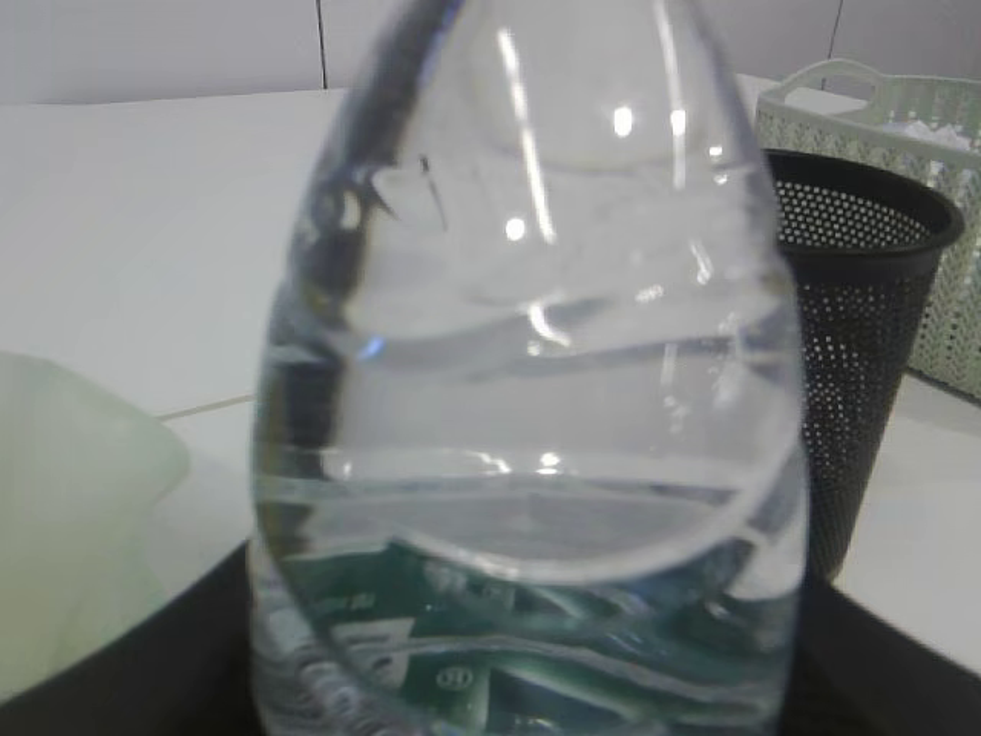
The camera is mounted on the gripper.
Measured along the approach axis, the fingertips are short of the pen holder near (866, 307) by 6.2 centimetres.
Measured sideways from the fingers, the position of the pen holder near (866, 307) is 8.2 centimetres right.
